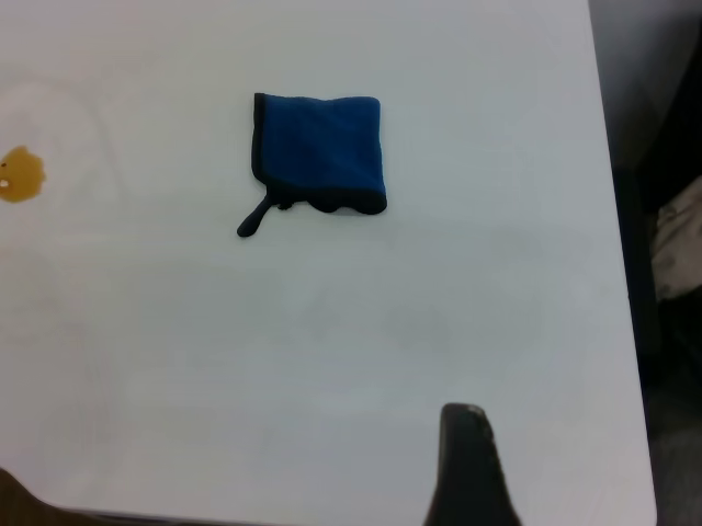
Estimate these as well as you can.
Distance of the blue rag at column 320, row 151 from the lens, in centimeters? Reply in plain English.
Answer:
The range from the camera to the blue rag at column 320, row 151 is 57.2 centimeters.
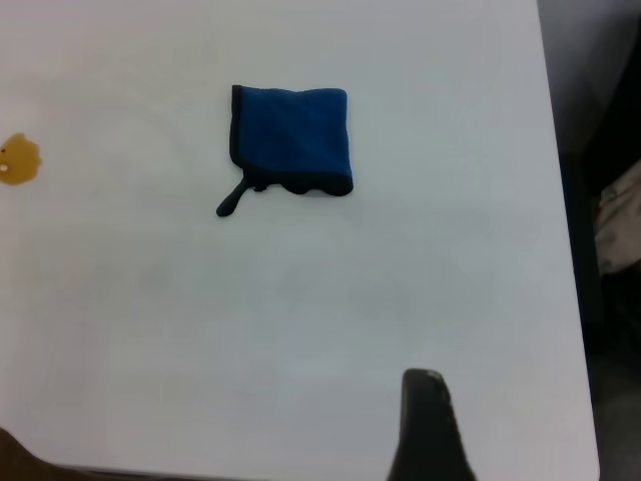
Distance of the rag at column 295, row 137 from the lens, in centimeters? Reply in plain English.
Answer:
The range from the camera to the rag at column 295, row 137 is 57.3 centimeters.
